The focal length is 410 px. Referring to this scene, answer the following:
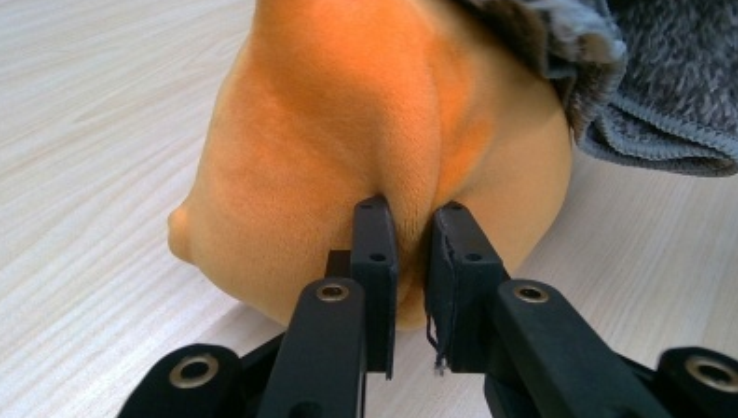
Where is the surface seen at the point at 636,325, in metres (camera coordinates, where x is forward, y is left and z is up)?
(0.184, -0.124, -0.054)

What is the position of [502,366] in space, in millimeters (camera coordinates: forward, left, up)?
(72, -24, -28)

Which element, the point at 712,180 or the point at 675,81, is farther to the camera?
the point at 712,180

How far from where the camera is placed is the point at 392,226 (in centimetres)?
9.1

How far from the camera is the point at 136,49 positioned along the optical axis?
28.3cm

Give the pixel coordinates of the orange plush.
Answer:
(351, 127)

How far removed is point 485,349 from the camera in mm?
78

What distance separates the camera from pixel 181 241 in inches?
5.78

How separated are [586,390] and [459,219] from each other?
0.158 feet

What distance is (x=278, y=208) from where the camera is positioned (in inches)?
4.11

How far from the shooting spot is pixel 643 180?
24.0 centimetres

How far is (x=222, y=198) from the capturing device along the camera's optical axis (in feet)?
0.368

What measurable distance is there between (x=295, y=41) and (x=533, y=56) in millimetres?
69

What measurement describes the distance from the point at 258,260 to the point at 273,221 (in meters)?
0.014

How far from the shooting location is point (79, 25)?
29.6 cm

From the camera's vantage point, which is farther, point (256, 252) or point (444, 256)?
point (256, 252)
